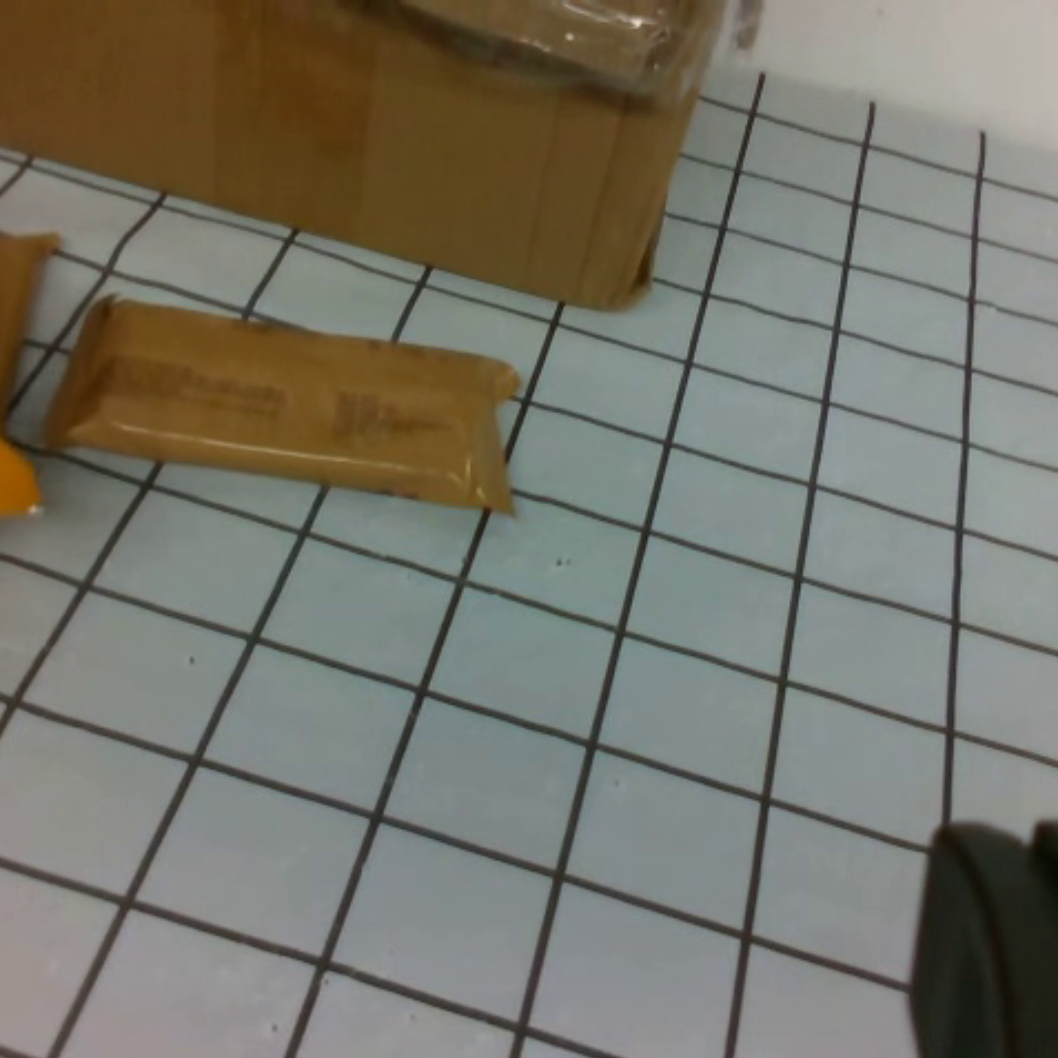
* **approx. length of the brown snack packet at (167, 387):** 12.7 centimetres
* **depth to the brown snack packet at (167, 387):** 39.3 centimetres
